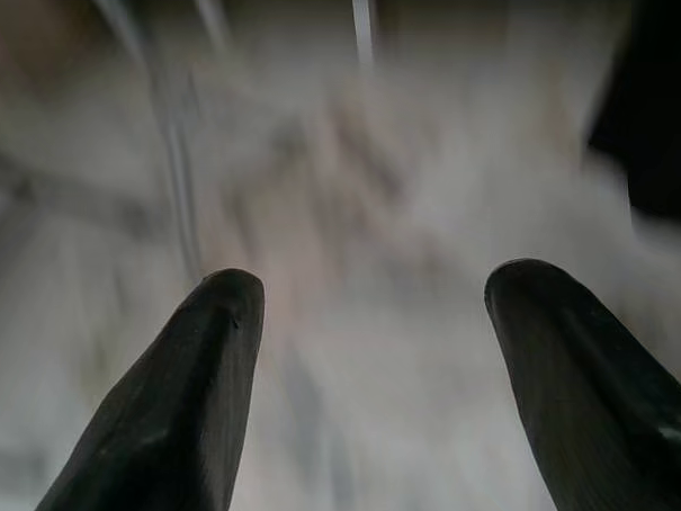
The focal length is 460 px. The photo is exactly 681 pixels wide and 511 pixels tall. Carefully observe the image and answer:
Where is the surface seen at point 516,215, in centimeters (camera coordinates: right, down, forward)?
(31.4, -7.1, 81.3)

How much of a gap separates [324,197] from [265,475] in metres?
0.491

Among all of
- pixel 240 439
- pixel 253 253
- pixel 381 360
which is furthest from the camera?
pixel 253 253

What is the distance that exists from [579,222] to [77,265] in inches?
37.03

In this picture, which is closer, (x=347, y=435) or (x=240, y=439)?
(x=240, y=439)

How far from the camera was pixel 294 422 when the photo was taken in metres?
0.718

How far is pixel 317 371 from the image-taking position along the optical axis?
755 mm

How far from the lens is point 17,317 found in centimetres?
87.2

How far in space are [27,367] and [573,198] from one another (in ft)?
3.382

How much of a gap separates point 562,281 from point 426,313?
701 mm

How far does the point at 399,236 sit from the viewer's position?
2.713ft

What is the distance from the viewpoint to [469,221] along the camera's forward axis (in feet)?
2.687

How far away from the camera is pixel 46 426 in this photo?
0.795 metres

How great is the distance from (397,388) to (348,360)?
92 millimetres

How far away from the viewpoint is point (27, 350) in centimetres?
84.5

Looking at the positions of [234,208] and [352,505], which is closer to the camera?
[352,505]

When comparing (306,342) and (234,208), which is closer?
(306,342)

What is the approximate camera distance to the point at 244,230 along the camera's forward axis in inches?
34.50

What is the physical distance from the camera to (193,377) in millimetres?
61

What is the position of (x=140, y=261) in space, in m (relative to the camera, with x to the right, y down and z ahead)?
(-0.379, 0.012, 0.875)

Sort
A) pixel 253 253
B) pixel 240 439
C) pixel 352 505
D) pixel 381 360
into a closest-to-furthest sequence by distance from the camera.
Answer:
pixel 240 439 < pixel 352 505 < pixel 381 360 < pixel 253 253

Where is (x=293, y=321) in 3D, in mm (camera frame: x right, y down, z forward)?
(-80, 114, 794)

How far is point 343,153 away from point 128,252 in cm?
46.1
